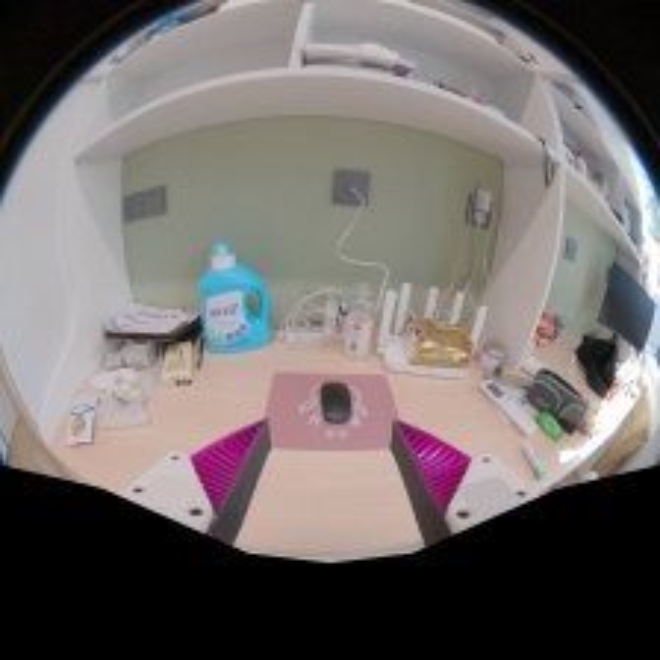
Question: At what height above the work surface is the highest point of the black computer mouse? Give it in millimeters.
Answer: It reaches 22 mm.

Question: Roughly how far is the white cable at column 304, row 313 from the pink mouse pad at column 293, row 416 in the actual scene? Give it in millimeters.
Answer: roughly 330 mm

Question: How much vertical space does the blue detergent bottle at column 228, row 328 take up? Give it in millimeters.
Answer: Its top is 260 mm up.

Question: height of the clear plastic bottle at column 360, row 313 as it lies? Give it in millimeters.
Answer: It's 178 mm tall.

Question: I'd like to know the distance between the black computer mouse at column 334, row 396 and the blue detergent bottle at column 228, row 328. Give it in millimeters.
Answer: Looks like 308 mm.

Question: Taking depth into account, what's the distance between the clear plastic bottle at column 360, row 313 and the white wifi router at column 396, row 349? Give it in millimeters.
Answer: It's about 139 mm.

